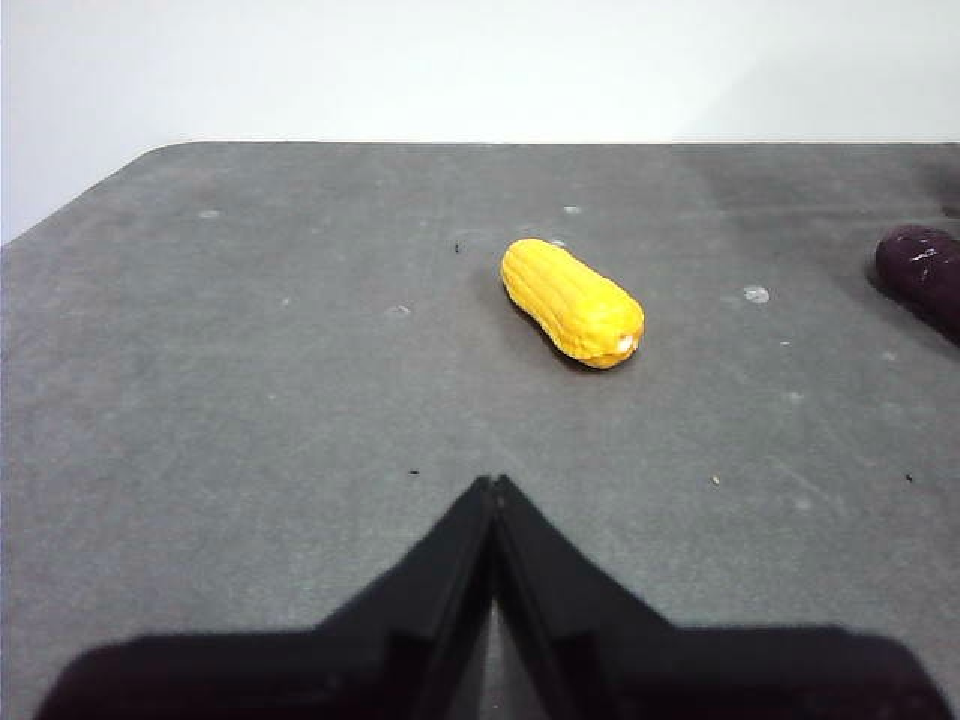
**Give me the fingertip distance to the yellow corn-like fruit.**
roughly 25.6 cm

